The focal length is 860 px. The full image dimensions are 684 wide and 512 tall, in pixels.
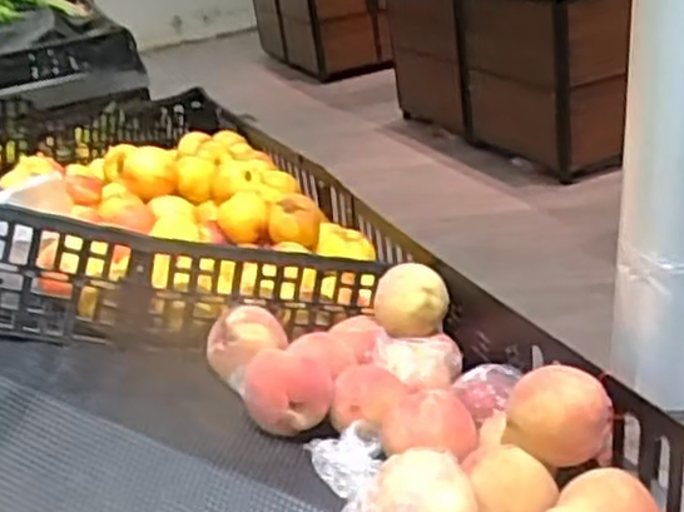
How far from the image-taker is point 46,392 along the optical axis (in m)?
0.71

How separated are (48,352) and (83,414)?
0.10 meters

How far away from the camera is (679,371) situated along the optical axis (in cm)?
66.7

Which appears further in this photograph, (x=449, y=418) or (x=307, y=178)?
(x=307, y=178)

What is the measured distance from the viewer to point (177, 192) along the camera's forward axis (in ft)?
3.90

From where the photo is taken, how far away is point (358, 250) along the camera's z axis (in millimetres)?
1008

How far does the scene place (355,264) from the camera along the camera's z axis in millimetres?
870

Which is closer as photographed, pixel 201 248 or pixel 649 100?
pixel 649 100

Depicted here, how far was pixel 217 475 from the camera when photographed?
65.7 centimetres

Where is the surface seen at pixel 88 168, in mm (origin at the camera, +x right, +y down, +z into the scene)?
(-370, -127, 1279)

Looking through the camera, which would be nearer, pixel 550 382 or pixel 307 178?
pixel 550 382

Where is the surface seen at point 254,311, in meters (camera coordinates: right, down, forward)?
(-0.082, 0.052, 0.809)

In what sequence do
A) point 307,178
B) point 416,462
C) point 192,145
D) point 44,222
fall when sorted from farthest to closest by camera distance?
point 192,145 > point 307,178 > point 44,222 > point 416,462

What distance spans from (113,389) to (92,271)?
0.12 m

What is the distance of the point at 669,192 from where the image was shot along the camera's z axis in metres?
0.65

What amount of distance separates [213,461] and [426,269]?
0.976 feet

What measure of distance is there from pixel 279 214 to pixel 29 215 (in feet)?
1.19

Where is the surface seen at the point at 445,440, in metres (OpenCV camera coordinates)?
(0.082, 0.146, 0.675)

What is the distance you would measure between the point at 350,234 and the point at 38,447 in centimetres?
47.4

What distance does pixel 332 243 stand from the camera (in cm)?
104.1

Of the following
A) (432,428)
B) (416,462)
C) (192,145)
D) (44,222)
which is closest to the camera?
(416,462)

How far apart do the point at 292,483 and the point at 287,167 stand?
0.71 metres

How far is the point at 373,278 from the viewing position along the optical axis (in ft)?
2.91
